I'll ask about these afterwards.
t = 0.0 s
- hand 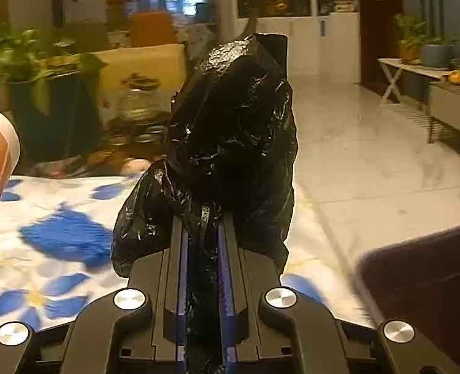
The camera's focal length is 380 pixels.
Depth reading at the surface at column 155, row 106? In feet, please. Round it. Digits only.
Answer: 3
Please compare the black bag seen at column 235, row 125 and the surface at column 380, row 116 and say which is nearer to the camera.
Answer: black bag seen at column 235, row 125
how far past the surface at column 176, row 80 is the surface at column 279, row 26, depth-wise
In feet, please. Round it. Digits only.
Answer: 8
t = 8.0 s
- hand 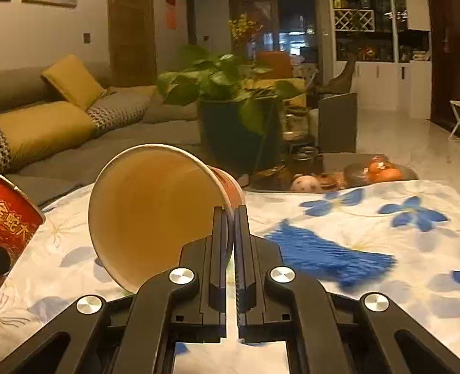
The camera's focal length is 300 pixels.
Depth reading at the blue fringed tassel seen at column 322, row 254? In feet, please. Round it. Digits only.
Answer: 1
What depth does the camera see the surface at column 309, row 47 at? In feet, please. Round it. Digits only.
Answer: 14
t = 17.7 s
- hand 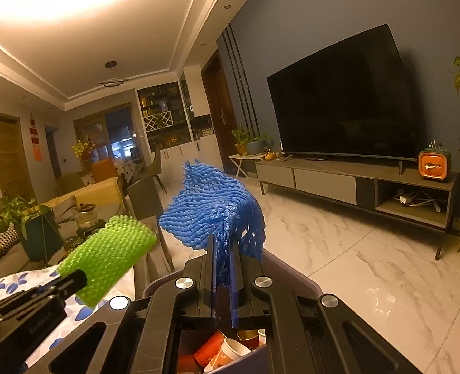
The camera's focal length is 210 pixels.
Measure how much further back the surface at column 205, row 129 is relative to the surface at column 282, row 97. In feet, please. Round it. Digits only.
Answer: 9
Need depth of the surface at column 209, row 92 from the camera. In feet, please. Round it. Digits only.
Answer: 14
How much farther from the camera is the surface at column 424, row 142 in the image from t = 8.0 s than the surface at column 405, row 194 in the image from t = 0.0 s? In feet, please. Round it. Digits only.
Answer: 3
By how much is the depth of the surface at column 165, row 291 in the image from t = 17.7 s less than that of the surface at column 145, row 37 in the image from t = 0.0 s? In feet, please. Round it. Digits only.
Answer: 9
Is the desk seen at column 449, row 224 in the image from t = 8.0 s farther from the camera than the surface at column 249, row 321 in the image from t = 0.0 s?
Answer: Yes.
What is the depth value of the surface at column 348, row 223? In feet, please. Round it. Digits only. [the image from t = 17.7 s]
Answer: 4
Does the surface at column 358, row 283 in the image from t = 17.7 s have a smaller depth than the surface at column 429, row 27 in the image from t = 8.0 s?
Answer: Yes.
